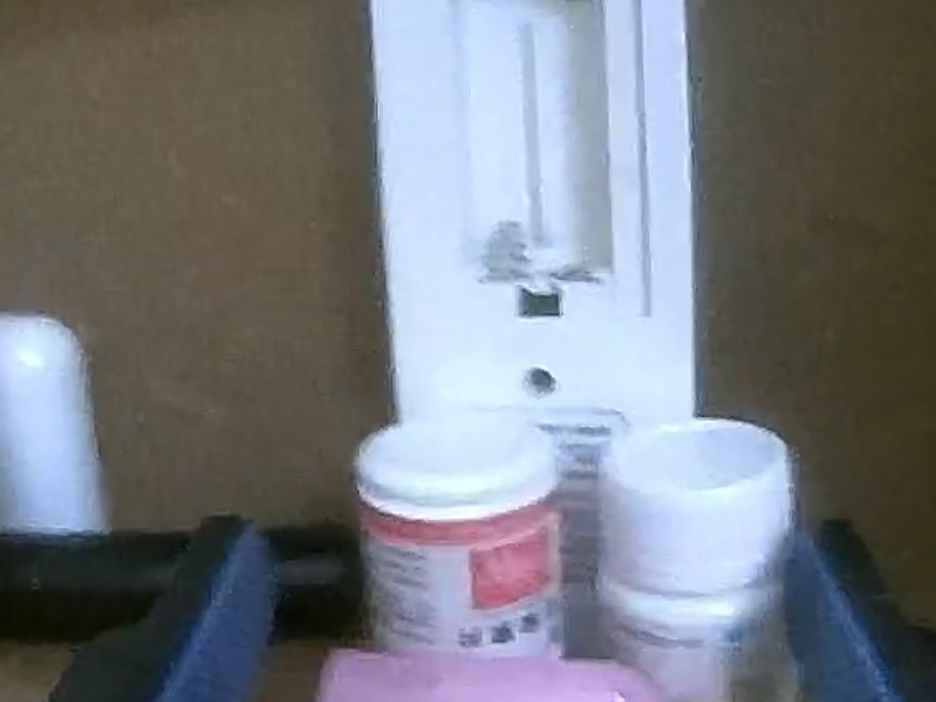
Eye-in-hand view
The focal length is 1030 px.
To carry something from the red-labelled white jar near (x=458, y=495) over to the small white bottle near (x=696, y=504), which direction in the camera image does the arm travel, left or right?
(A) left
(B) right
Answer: (B)
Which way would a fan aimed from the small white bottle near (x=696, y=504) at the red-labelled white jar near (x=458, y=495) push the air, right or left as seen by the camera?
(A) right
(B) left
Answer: (B)
